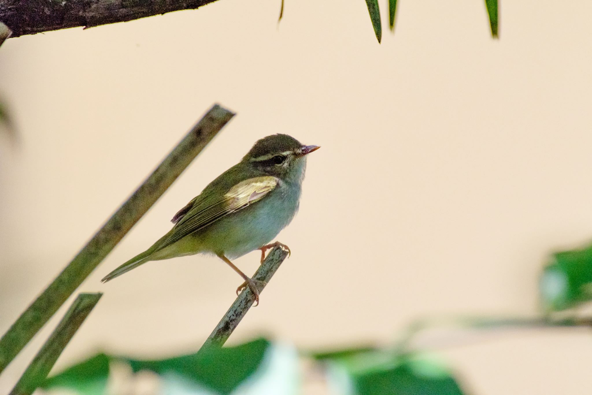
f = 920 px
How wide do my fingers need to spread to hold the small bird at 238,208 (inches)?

Something like 1.5 inches.

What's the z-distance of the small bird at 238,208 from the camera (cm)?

39.6 centimeters or so.

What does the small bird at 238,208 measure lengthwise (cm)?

Maybe 11.0 centimeters.

